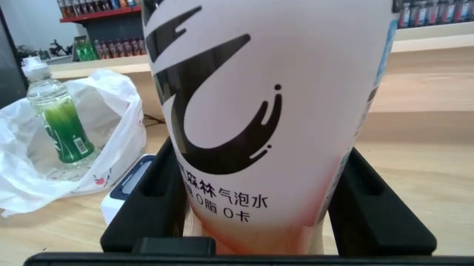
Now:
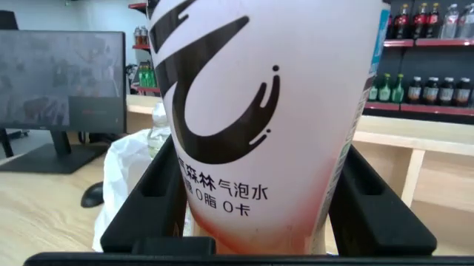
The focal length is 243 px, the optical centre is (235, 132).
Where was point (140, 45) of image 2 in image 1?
[68, 18]
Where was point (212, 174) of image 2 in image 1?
moved
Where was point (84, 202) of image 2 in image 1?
out of view
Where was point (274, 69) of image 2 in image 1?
moved
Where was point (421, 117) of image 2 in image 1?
hidden
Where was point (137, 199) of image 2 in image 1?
on the gripper
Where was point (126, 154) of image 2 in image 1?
[21, 119]
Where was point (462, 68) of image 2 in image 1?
out of view
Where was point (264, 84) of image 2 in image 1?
moved
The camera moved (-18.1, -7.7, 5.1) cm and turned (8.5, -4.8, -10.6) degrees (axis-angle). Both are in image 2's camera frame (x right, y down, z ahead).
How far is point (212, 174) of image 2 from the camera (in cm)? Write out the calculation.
Match in image 1: it moved, so can't triangulate
Depth ≈ 6.9 cm
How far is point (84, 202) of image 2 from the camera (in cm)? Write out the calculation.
Match in image 1: out of view, so can't triangulate
Depth ≈ 51.3 cm
